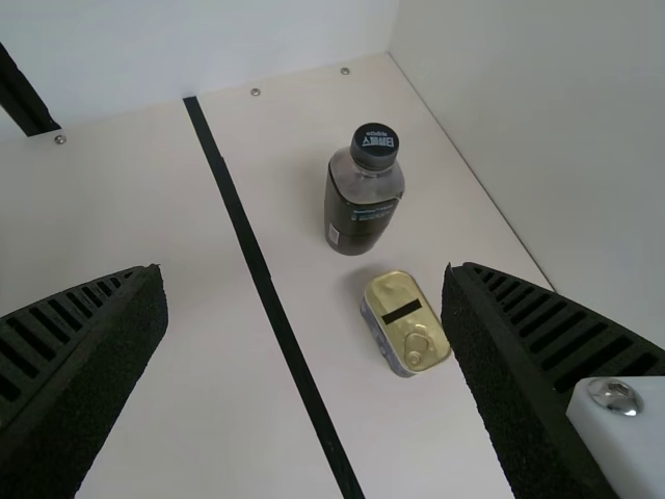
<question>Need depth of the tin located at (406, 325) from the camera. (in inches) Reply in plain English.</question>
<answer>The distance from the camera to the tin located at (406, 325) is 15.7 in.</answer>
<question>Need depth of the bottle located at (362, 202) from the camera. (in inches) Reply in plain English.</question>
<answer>The distance from the camera to the bottle located at (362, 202) is 14.5 in.</answer>
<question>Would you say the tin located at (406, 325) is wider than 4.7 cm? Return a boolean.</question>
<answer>True</answer>
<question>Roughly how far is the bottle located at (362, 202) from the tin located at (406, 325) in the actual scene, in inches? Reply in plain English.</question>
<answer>As the crow flies, the bottle located at (362, 202) to the tin located at (406, 325) is 5.1 in.</answer>
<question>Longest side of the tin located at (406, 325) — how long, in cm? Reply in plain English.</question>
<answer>The overall length of the tin located at (406, 325) works out to 10.0 cm.</answer>
